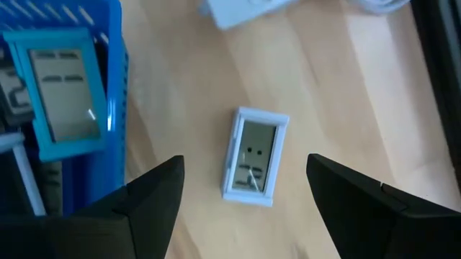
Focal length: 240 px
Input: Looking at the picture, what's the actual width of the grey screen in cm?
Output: about 2.3 cm
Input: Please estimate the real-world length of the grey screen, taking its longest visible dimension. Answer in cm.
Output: about 4.8 cm
